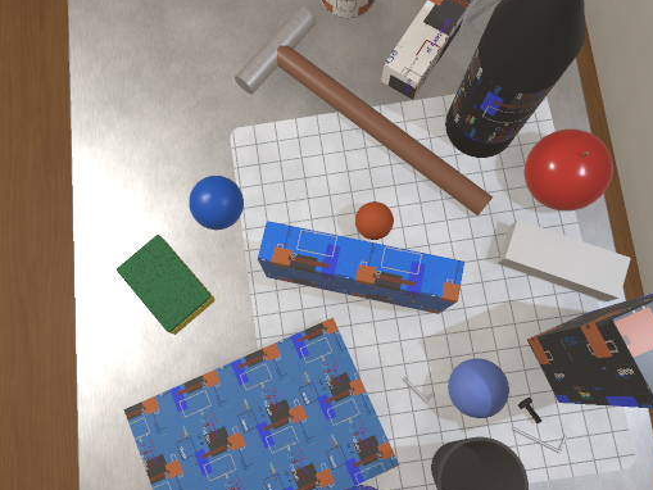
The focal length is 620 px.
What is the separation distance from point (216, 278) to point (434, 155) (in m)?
0.265

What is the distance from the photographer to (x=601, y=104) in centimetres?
136.3

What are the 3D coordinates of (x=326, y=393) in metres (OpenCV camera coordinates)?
(0.000, 0.147, 0.610)

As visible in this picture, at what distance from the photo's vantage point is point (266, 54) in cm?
68.3

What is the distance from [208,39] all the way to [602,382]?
0.544m

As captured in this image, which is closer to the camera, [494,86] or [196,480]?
[494,86]

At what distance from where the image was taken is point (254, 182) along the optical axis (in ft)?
2.223

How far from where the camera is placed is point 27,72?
137.8 cm

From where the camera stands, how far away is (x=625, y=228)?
1.300 meters

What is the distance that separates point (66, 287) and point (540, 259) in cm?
99.2

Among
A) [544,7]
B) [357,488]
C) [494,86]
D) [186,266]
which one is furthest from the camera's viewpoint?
[186,266]

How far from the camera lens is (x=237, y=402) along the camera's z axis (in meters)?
0.607

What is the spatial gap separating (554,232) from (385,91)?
0.239 m

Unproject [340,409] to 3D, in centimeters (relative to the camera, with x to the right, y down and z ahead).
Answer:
(1.4, 16.2, 60.6)

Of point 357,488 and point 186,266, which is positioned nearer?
point 357,488

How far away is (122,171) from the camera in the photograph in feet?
2.237

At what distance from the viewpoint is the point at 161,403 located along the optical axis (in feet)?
1.990
